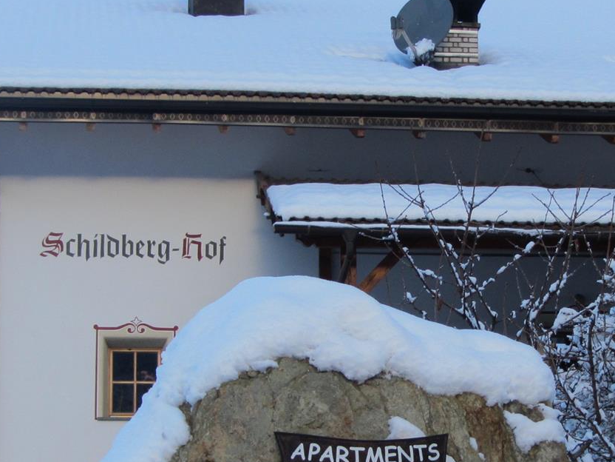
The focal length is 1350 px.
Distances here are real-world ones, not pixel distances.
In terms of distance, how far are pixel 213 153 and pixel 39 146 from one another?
178 cm

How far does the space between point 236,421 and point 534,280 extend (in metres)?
9.59

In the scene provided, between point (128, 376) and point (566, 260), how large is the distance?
216 inches

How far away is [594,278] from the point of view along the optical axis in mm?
15021

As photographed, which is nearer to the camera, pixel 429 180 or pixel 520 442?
pixel 520 442

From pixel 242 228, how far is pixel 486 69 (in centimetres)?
329

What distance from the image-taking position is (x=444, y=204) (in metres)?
13.1

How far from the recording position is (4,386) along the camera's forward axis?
14.0 metres

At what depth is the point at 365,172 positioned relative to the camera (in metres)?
14.7

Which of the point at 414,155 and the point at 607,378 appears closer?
the point at 607,378

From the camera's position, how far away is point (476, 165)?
47.5 feet

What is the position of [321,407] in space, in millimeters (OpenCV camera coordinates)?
(62, 772, 5920)

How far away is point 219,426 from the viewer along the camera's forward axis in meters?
5.90

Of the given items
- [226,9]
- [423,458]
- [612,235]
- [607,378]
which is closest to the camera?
[423,458]

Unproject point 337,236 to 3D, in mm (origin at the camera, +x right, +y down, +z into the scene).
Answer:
(304, 56, 13685)

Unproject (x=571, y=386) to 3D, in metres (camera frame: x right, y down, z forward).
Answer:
(2.18, 1.28, 11.01)

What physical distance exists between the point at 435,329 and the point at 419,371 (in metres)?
0.42

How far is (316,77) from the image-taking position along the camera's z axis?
14075mm

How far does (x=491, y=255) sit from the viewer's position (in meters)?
15.2

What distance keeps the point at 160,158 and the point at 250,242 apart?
1.29 metres

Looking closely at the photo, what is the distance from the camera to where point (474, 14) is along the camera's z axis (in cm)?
1566

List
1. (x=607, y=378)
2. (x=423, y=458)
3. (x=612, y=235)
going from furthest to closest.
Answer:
(x=612, y=235) → (x=607, y=378) → (x=423, y=458)
